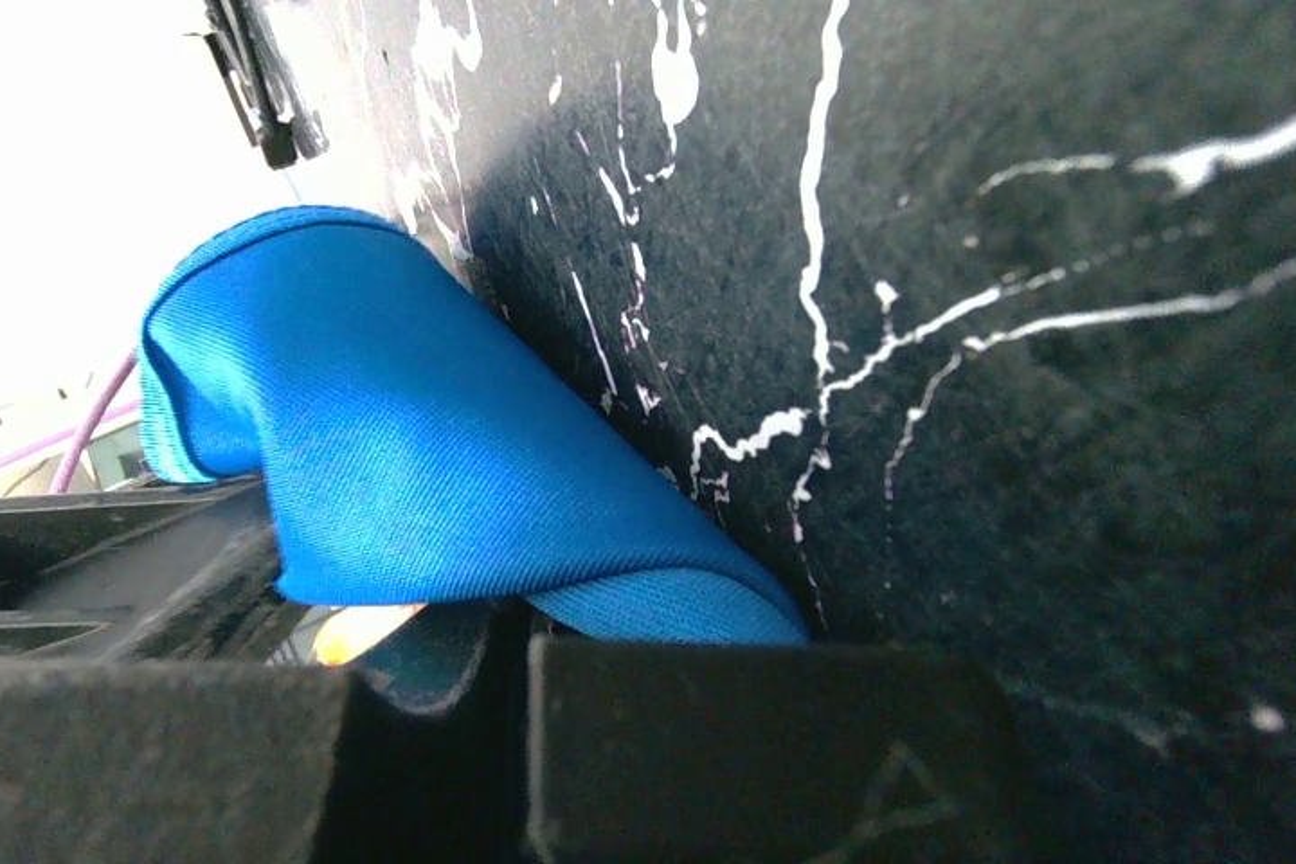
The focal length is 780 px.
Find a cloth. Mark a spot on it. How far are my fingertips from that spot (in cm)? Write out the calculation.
Where the fingertips would meet: at (535, 532), depth ≈ 14.9 cm
Cloth: at (339, 378), depth ≈ 9.8 cm
Forward = object depth - fingertip depth = 9.8 - 14.9 = -5.1 cm
Right of the fingertips ≈ -2.2 cm
Down from the fingertips ≈ -2.5 cm
Straight-line distance = √(forward² + right² + down²) = √((-5.1)² + (-2.2)² + (-2.5)²) = 6.1 cm
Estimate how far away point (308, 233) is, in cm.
11.7
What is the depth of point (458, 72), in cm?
10.5
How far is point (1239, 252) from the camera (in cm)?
3.0
